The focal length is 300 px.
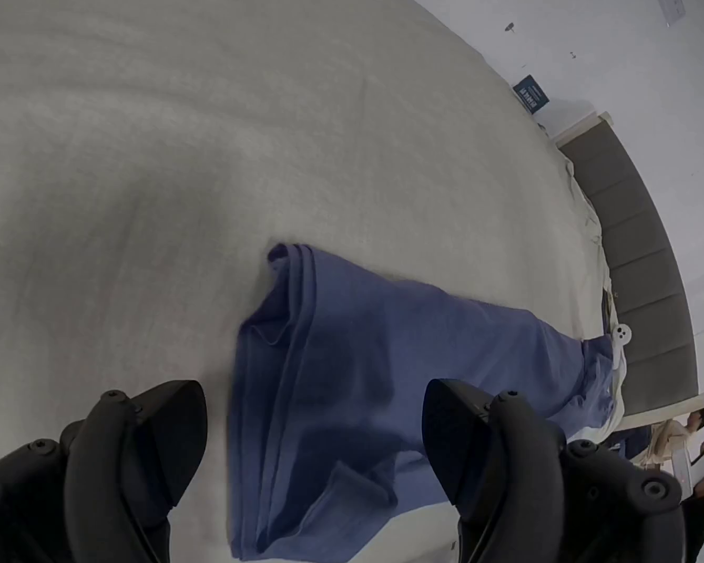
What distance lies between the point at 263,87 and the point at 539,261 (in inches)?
15.87

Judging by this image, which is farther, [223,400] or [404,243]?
[404,243]

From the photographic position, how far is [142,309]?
0.307 ft

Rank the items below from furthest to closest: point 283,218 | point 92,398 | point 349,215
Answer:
point 349,215 → point 283,218 → point 92,398

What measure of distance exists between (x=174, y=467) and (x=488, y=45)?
1.288 metres

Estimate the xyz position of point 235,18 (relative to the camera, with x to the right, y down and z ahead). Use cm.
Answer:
(-8.5, -20.2, 15.6)

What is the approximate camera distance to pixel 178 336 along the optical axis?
0.329ft

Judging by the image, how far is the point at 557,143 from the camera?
3.524 feet

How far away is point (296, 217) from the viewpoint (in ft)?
0.482

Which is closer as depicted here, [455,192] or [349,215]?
[349,215]

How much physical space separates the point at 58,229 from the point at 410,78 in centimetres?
35.6

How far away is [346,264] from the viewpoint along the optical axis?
0.144 metres

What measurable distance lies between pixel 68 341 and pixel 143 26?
7.66 inches

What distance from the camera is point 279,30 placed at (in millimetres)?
180

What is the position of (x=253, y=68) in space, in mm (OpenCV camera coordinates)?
(-62, -140, 155)

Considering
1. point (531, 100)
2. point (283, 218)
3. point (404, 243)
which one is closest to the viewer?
point (283, 218)

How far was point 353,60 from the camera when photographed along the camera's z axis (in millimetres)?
227

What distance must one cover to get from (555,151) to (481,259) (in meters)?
1.070

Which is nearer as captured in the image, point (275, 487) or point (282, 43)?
point (275, 487)

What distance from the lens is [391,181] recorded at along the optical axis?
0.666ft

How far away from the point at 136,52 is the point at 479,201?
0.321 m

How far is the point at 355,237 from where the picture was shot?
16.7 cm

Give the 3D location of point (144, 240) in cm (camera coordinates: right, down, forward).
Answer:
(-8.3, -1.5, 9.9)
